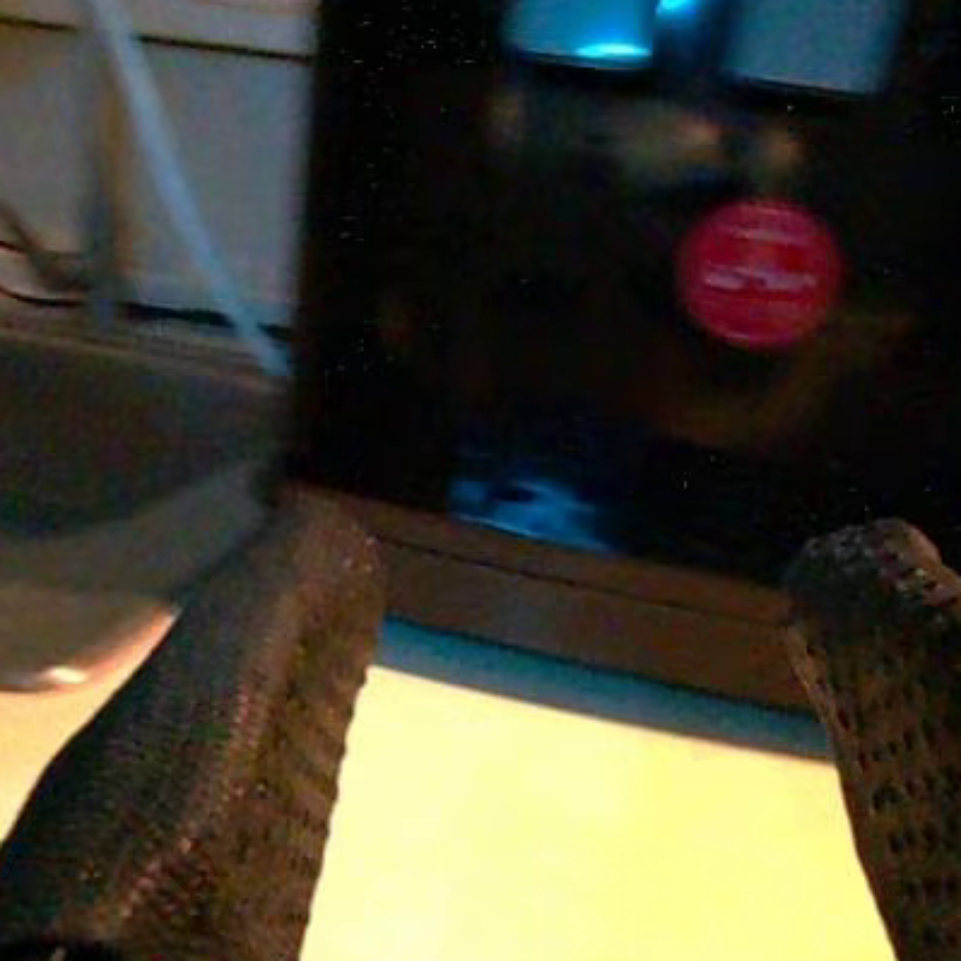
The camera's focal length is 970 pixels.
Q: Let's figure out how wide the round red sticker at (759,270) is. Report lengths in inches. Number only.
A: 2.0
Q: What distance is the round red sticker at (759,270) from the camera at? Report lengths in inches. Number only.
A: 12.0
